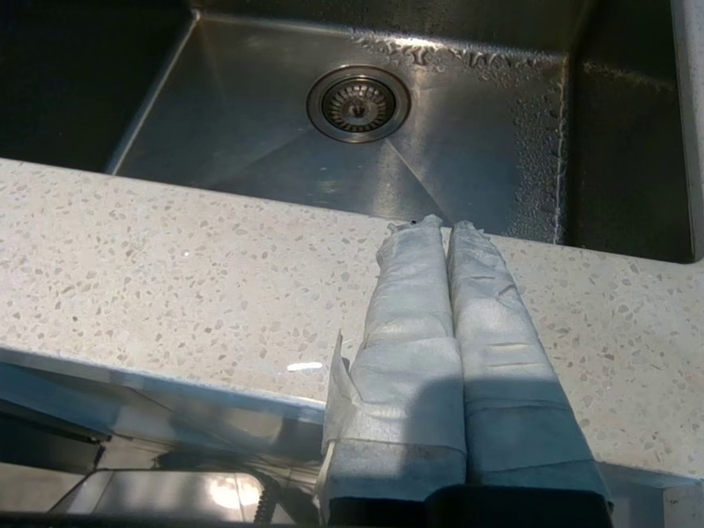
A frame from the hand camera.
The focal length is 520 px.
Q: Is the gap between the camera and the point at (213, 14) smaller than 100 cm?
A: yes
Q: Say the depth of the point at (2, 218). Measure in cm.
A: about 25.6 cm
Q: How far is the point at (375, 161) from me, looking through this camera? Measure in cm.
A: about 51.6 cm
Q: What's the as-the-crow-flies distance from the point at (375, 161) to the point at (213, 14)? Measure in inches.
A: about 11.9 in
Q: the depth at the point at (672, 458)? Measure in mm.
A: about 192 mm
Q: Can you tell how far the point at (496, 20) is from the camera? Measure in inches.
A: about 21.4 in
